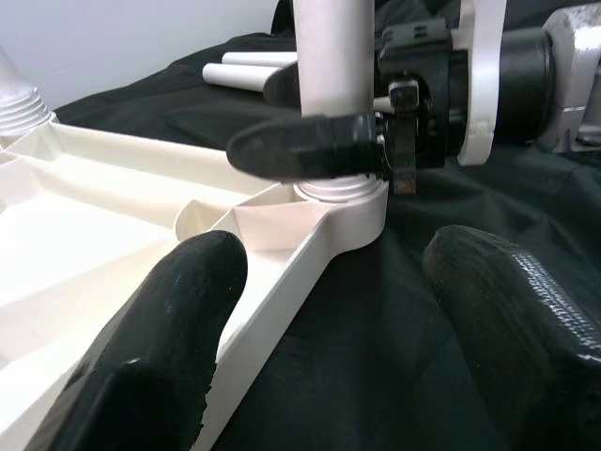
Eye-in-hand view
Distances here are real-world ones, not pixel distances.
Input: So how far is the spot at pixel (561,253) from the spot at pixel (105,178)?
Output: Just about 30.5 centimetres.
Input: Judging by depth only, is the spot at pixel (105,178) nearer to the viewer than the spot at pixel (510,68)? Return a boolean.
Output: False
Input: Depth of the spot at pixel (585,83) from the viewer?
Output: Roughly 13.5 centimetres from the viewpoint.
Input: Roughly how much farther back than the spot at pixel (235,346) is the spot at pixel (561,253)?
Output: Estimated 7.1 centimetres.
